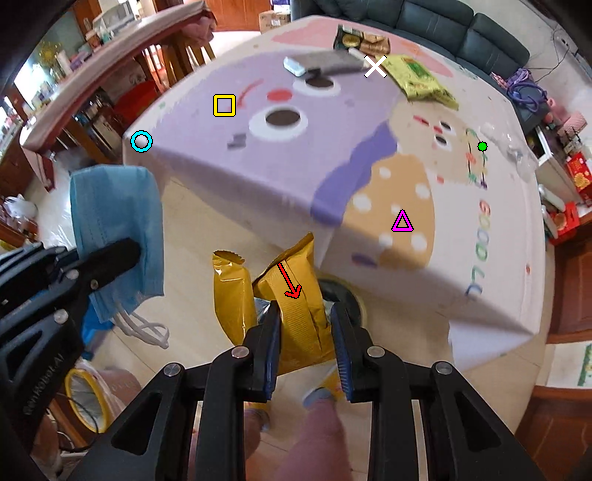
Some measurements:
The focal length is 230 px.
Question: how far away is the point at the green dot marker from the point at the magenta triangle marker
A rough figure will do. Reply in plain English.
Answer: 23 cm or so.

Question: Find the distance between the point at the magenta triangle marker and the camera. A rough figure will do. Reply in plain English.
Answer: It's 20 cm away.

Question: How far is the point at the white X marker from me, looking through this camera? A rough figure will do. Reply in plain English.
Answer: Its depth is about 28 cm.

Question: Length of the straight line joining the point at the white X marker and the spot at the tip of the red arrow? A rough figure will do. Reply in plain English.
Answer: Close to 40 cm.

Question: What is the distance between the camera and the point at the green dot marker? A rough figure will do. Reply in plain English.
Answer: Approximately 24 cm.

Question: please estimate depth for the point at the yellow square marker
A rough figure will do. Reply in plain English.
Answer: Around 24 cm.

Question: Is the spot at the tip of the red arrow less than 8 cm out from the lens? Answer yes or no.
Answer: no

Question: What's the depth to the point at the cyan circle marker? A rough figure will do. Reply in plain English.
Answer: 23 cm, roughly.

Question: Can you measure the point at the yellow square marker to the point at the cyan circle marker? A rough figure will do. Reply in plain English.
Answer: The distance is about 13 cm.

